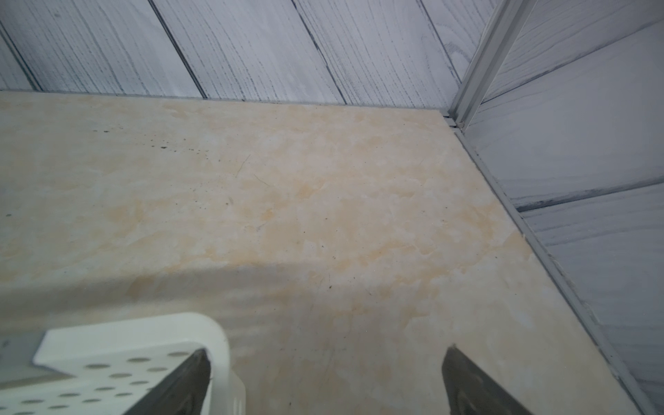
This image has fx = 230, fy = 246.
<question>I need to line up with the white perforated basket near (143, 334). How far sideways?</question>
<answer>6.3 centimeters left to line up with the white perforated basket near (143, 334).</answer>
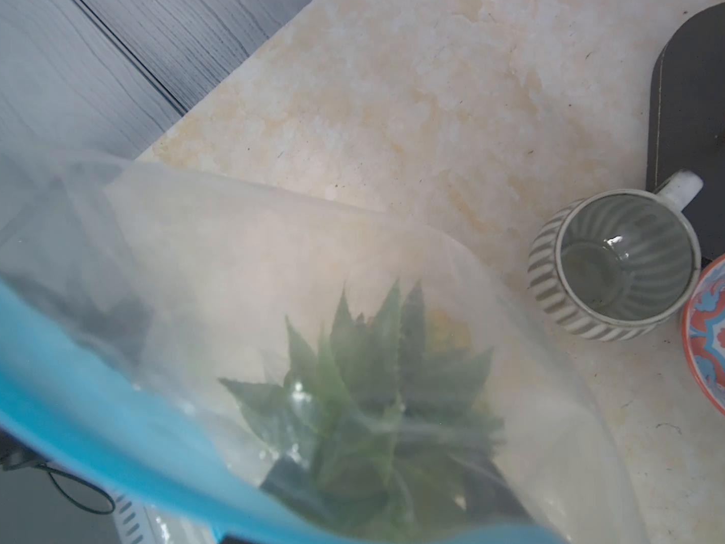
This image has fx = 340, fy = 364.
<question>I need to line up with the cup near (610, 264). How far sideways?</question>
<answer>17.7 centimeters right to line up with the cup near (610, 264).</answer>
